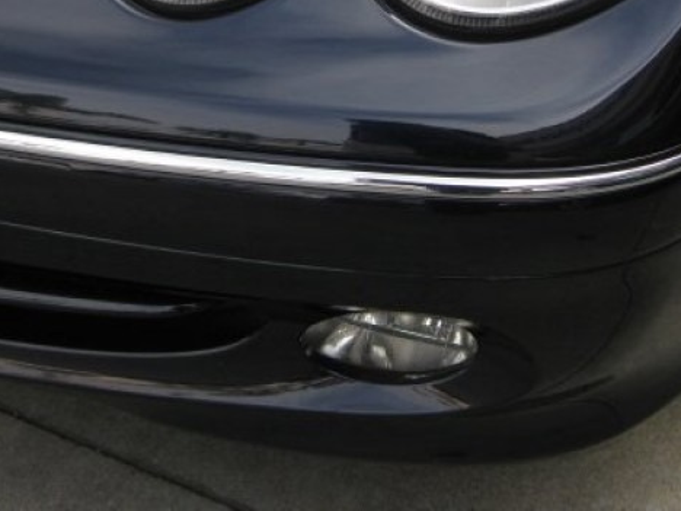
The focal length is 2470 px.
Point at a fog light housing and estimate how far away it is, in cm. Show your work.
Pixel: (392, 345)
Edges: (304, 342), (479, 347)
Apparent size = sqrt((479 - 304)^2 + (347 - 342)^2) = 175 px
Physical size ≈ 12.0 cm
Depth = focal length * physical size / apparent size = 2470 * 12.0 / 175 = 169.4 cm
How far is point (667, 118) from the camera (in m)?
1.586
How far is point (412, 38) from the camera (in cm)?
158.6
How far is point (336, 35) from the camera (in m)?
1.593
